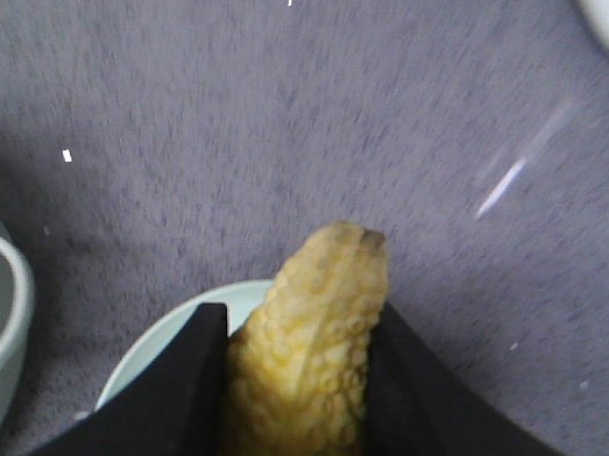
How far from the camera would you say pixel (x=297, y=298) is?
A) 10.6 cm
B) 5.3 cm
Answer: A) 10.6 cm
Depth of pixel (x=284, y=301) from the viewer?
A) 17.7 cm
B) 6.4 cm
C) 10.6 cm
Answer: C) 10.6 cm
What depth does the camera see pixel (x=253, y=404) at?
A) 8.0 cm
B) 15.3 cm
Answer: A) 8.0 cm
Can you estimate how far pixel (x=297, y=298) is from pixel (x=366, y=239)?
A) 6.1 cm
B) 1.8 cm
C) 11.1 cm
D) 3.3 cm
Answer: B) 1.8 cm
